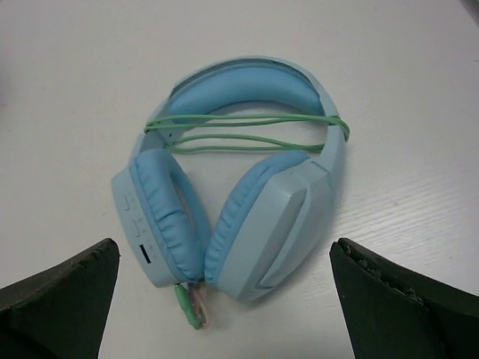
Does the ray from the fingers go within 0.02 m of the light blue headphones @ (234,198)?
no
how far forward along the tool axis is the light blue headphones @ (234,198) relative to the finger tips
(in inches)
2.7 in forward.
